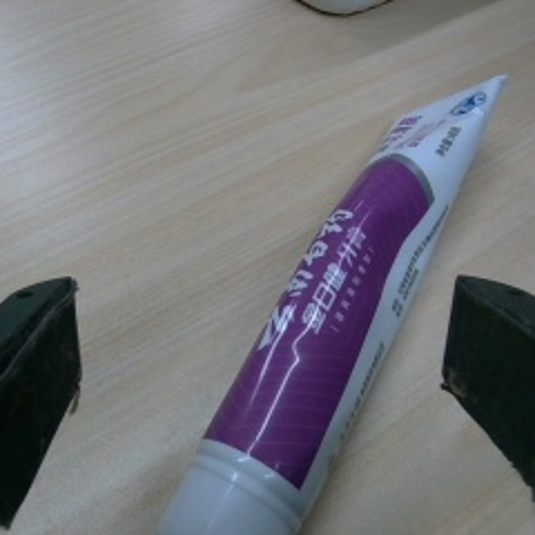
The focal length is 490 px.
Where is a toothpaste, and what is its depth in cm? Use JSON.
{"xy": [344, 302], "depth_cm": 12.5}
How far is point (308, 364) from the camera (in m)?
0.12
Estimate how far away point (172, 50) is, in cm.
26.0
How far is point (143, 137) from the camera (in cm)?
21.5
